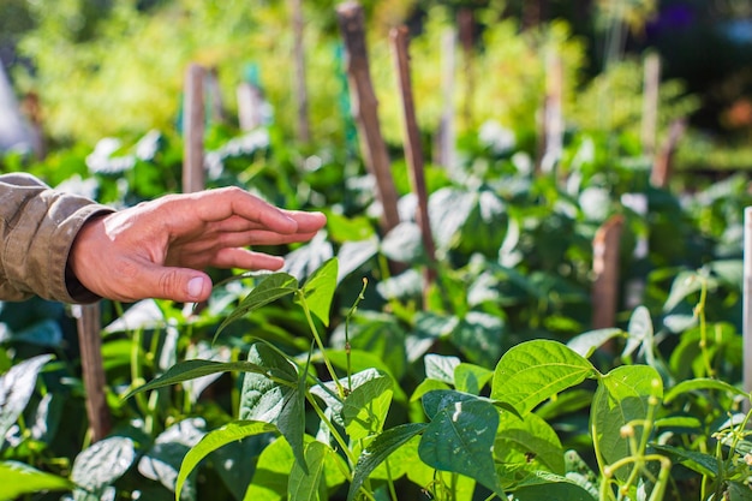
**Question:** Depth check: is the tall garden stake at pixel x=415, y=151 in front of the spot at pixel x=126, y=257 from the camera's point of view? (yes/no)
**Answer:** No.

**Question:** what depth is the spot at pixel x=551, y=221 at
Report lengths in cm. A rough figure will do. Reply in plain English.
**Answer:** From the lens, the spot at pixel x=551, y=221 is about 277 cm away.

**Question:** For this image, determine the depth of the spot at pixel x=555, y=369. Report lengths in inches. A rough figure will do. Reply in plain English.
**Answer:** The estimated depth of the spot at pixel x=555, y=369 from the camera is 61 in.

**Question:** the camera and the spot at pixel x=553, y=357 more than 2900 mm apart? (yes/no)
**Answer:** No.

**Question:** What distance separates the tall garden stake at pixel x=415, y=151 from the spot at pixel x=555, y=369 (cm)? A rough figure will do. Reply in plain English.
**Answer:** The straight-line distance between the tall garden stake at pixel x=415, y=151 and the spot at pixel x=555, y=369 is 105 cm.

